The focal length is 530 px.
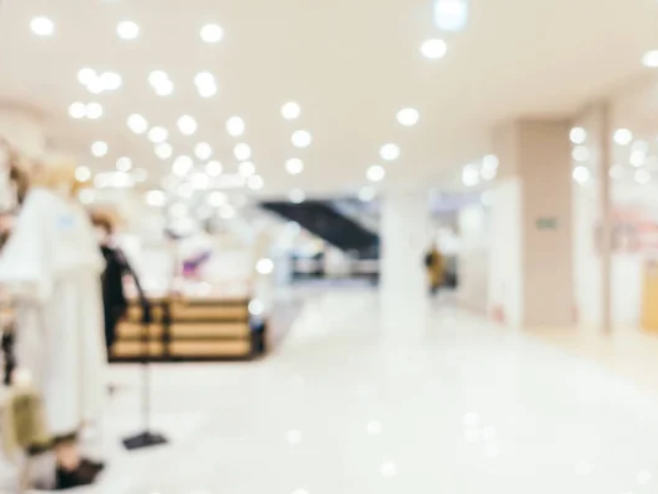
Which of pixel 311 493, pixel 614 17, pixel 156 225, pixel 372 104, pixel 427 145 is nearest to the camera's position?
pixel 311 493

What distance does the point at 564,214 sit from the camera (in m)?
8.07

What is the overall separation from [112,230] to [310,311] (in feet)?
25.0

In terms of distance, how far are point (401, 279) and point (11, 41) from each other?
13439 millimetres

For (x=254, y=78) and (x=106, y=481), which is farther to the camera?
(x=254, y=78)

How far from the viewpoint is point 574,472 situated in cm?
259

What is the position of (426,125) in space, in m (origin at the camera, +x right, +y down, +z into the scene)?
(1.45, -1.82, 8.02)

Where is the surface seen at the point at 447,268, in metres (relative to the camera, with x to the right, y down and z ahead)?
(4.08, 0.75, 18.58)

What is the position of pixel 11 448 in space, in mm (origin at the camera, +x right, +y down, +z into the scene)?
(-1151, 732, 1906)

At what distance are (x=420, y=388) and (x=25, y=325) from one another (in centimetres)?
298

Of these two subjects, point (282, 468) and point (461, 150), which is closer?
point (282, 468)

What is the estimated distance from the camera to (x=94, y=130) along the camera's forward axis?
7.99 metres

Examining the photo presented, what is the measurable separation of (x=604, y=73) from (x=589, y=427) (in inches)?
163

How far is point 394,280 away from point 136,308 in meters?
12.1

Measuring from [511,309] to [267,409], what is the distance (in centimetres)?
546

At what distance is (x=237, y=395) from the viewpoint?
408cm

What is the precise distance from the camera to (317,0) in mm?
3989

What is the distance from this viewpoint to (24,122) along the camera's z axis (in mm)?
6909

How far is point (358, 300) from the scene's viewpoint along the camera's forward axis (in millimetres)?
13246

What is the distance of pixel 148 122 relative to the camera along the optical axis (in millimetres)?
7611

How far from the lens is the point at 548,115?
7712 millimetres

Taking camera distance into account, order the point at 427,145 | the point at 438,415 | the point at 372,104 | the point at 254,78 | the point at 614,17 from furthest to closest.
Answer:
the point at 427,145 → the point at 372,104 → the point at 254,78 → the point at 614,17 → the point at 438,415

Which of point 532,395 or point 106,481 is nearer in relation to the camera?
point 106,481
